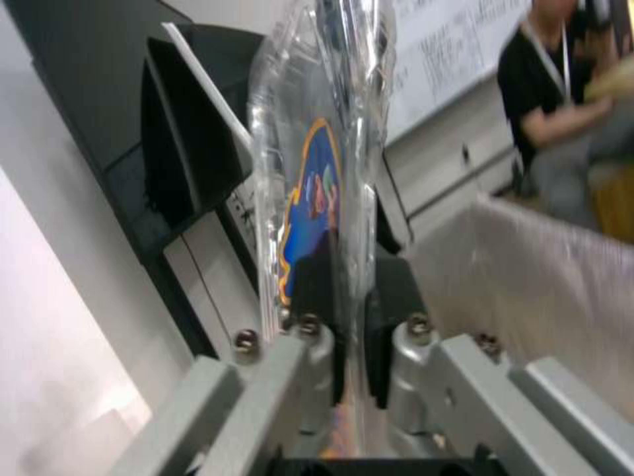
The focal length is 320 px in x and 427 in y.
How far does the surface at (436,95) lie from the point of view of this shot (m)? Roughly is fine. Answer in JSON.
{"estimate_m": 2.17}
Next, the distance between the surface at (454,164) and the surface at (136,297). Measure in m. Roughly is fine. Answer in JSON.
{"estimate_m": 2.24}
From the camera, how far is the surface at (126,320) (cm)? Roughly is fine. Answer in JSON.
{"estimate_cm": 77}
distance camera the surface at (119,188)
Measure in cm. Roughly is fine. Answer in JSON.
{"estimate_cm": 67}
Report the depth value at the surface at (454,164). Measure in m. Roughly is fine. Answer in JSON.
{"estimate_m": 2.39}
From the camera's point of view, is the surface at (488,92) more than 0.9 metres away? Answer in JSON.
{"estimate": true}
